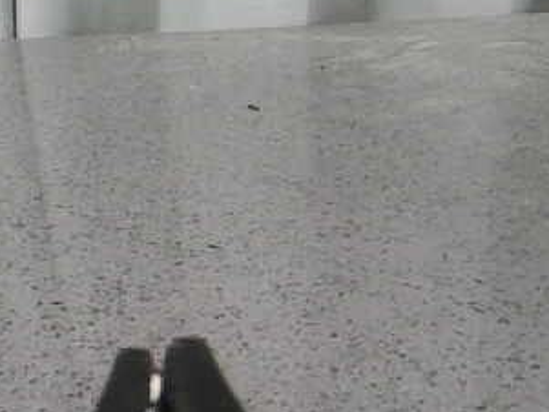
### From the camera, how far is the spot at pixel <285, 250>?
35.9 cm

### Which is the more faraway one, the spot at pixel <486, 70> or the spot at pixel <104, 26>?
the spot at pixel <104, 26>

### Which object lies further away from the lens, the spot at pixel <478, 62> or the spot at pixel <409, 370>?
the spot at pixel <478, 62>

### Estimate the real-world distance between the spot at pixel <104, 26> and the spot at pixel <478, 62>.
28.0 cm

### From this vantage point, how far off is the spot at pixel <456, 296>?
33.3 cm

